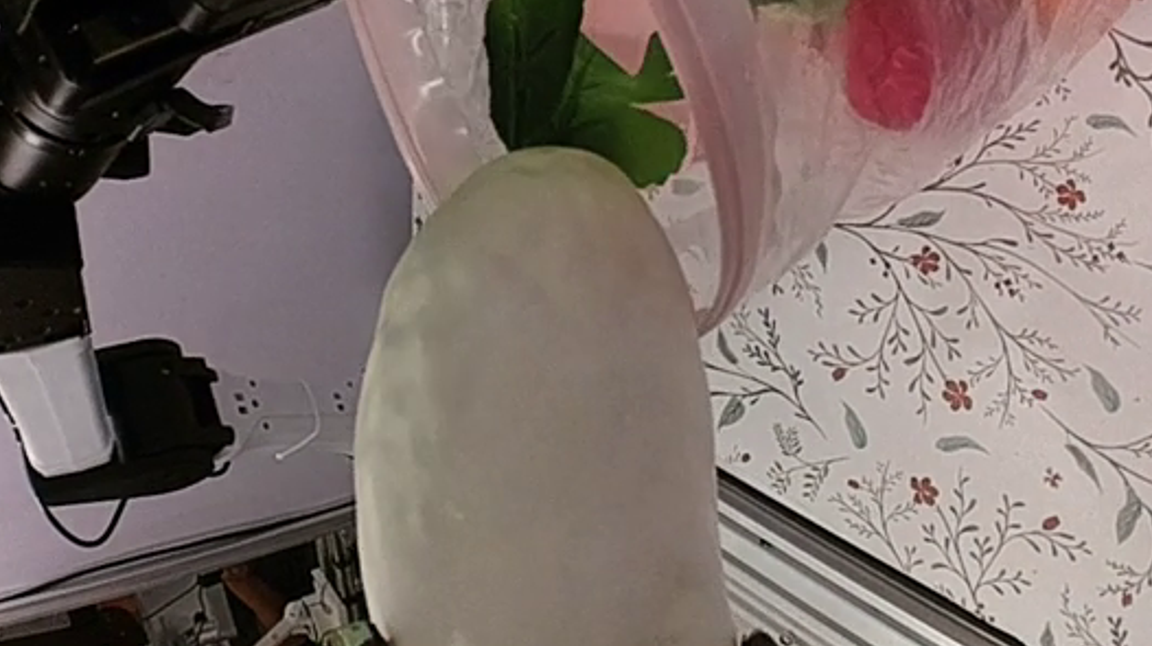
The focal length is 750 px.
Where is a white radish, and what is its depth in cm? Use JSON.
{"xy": [539, 485], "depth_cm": 8.7}
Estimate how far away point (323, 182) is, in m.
0.811
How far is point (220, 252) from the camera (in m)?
0.765
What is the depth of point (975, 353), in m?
0.344
